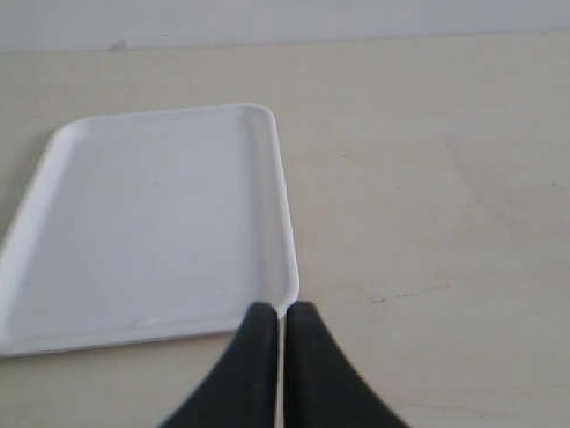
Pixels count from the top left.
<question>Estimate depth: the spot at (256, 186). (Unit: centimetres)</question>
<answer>~43.7 centimetres</answer>
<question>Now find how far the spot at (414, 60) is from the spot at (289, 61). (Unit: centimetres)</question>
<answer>~13.3 centimetres</answer>
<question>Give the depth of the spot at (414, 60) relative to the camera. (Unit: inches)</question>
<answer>~23.5 inches</answer>
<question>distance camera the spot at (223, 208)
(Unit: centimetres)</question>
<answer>~42.0 centimetres</answer>
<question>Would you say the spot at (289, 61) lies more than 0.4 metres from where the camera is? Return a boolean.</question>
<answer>True</answer>
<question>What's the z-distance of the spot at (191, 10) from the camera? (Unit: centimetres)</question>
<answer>~62.6 centimetres</answer>
